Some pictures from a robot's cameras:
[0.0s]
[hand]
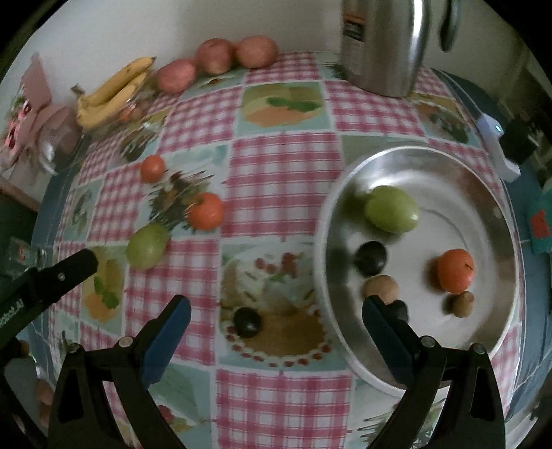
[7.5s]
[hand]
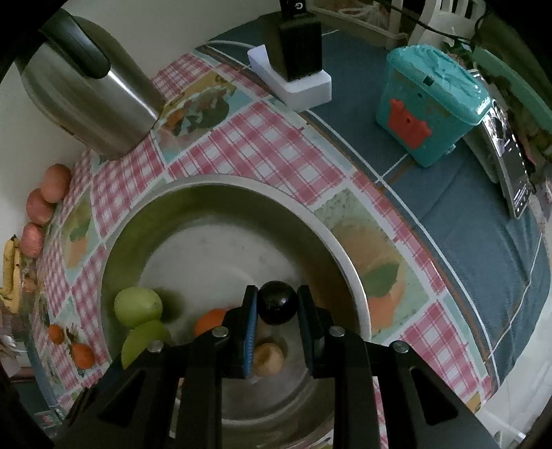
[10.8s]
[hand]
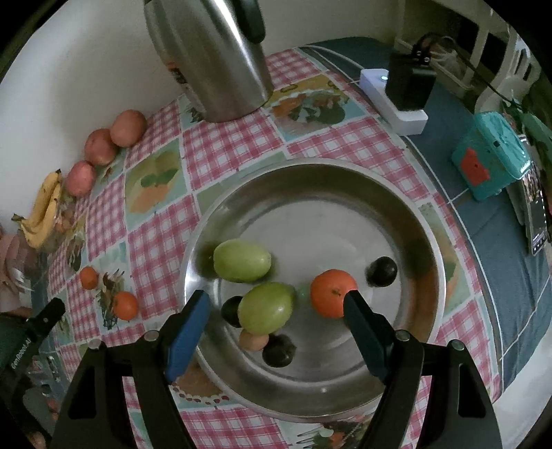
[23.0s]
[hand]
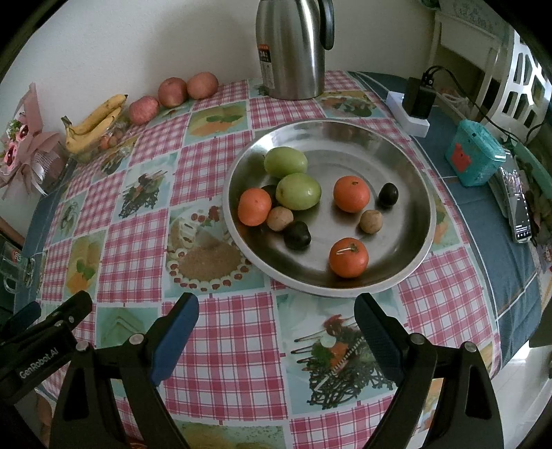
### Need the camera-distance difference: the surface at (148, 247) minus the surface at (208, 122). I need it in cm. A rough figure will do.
Just about -10 cm.

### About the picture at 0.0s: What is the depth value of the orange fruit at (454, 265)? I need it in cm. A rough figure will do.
Depth: 13 cm.

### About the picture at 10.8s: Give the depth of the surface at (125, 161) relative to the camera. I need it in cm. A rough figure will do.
I'd estimate 29 cm.

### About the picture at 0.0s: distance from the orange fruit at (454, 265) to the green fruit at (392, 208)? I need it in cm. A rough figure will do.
The distance is about 8 cm.

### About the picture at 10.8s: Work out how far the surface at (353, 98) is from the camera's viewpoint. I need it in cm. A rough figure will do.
The depth is 23 cm.

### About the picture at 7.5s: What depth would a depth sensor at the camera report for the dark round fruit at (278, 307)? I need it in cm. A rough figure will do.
About 11 cm from the camera.

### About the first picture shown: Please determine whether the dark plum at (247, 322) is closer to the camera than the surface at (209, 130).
yep

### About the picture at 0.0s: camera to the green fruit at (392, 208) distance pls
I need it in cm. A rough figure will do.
The depth is 15 cm.

